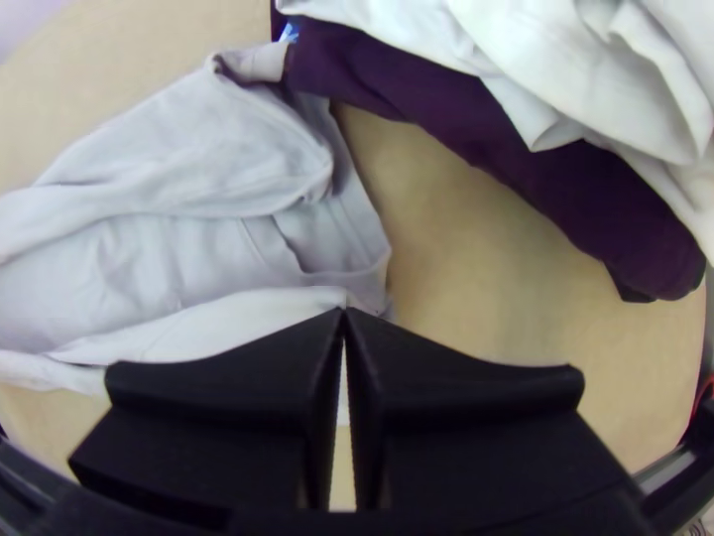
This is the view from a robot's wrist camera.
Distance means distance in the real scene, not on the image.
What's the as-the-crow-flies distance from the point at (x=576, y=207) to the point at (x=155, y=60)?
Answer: 0.338 m
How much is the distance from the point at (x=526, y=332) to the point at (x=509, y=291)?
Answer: 0.036 m
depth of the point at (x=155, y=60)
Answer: 0.221 m
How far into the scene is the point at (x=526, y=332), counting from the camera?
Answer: 0.229 m
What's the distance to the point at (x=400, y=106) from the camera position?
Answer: 0.157 m
